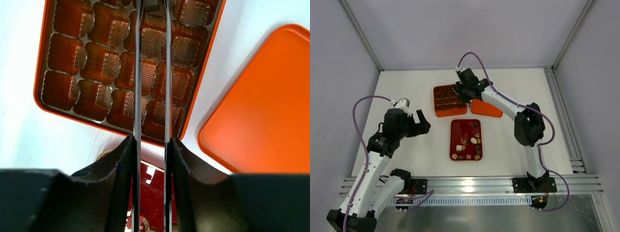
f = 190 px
Estimate how far from the lens the point at (193, 219) is.
A) 7 cm B) 10 cm
A) 7 cm
Estimate how far from the lens the orange box at (63, 53) is.
A) 23 cm B) 7 cm C) 13 cm
A) 23 cm
Estimate how far from the lens the orange lid at (261, 106) is.
A) 24 cm B) 11 cm
A) 24 cm
